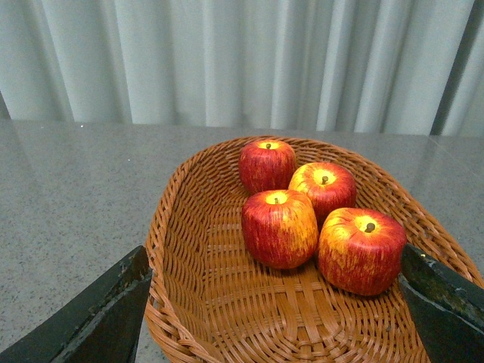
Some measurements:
The axial distance from the jaws to the basket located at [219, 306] is 8.4 centimeters.
The axial distance from the jaws to the apple located at [280, 226] is 12.1 centimeters.
I need to move sideways to line up with the apple located at [280, 226], and the move is 2.3 centimeters right.
